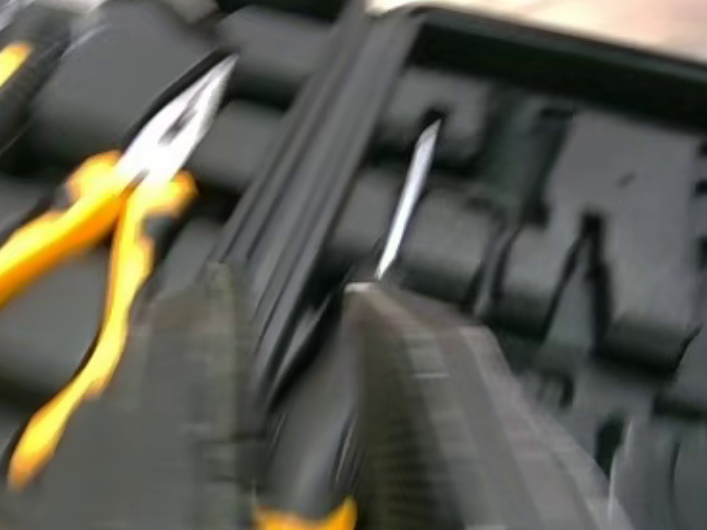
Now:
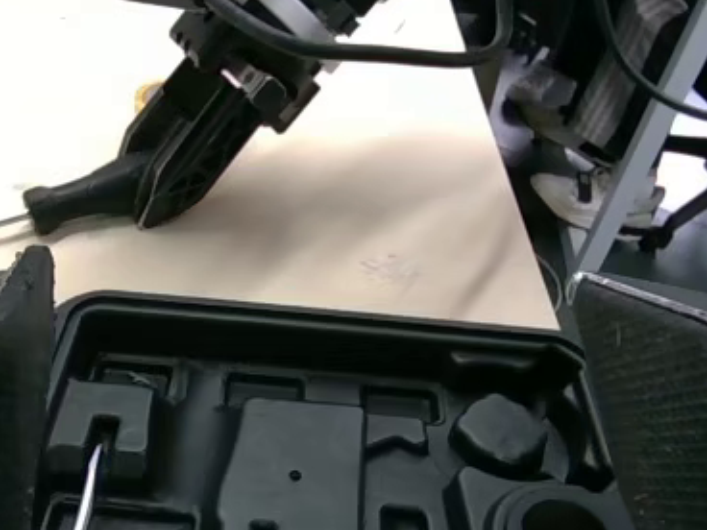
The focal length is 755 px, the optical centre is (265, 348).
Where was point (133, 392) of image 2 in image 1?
[467, 87]
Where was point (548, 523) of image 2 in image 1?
out of view
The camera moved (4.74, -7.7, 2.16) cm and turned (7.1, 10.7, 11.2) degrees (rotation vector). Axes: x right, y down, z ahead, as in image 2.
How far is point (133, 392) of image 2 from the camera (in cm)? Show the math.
In image 1: (467, 87)
Lens distortion: small
Without the rotation = (467, 87) rotated by (-7.1, -10.7, -11.2) degrees = (276, 174)
Disparity in y = 174 - 392 = -218 px
Pixels from centre = 174 - 348 = -174 px
Depth = (focal length * move down - pixels from centre * move ahead) / disparity = (755 * (-7.7) - (-174) * 2.16) / (-218) = (-5813.5 - (-375.84)) / (-218) = -5437.66 / (-218) = 24.9 cm
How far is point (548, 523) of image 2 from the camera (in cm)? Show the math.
In image 1: out of view, so can't triangulate
Depth by eye ~ 22.1 cm
